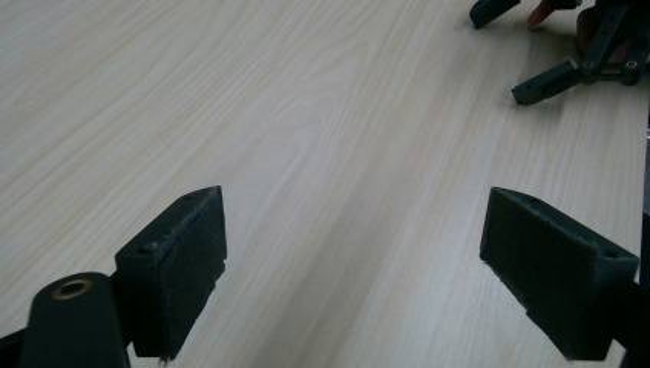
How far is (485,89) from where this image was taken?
274mm

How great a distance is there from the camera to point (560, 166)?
0.243 m

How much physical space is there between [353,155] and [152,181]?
0.134m

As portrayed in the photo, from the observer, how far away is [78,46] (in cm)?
26.5

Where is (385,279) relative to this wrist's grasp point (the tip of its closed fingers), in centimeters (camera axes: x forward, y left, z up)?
(8.2, -2.6, -4.9)

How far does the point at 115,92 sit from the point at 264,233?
0.160 meters

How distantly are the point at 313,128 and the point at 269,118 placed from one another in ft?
0.109

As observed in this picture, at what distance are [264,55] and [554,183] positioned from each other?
24.1 cm

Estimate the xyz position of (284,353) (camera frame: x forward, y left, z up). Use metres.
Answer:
(0.174, 0.021, -0.089)

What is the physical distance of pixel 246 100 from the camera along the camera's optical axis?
25.0cm

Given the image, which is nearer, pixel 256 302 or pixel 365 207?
pixel 256 302

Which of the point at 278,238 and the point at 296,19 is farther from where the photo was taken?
the point at 296,19

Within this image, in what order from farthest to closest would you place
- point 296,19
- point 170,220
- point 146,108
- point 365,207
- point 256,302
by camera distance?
point 296,19
point 146,108
point 365,207
point 256,302
point 170,220

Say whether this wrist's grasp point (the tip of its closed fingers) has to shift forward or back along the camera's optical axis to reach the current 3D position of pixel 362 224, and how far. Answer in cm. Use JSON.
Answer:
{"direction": "forward", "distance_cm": 9.7}

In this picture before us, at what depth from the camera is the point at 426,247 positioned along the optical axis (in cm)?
20.6

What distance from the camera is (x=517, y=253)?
0.083 meters

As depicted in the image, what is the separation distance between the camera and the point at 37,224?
0.641 feet

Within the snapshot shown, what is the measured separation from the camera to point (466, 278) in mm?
199

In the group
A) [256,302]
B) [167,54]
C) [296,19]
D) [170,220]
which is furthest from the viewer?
[296,19]

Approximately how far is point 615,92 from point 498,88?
106 mm

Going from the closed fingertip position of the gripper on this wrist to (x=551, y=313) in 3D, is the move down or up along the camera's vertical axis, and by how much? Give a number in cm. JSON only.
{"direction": "down", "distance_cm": 2.1}

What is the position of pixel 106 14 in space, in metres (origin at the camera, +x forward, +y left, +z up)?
(0.284, 0.188, 0.146)

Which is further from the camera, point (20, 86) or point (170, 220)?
point (20, 86)

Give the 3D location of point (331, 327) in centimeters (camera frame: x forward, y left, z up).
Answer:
(18.1, -0.4, -7.8)

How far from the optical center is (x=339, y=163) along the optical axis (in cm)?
23.0

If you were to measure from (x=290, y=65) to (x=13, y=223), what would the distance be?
0.691ft

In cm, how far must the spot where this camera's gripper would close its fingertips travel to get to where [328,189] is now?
10.7
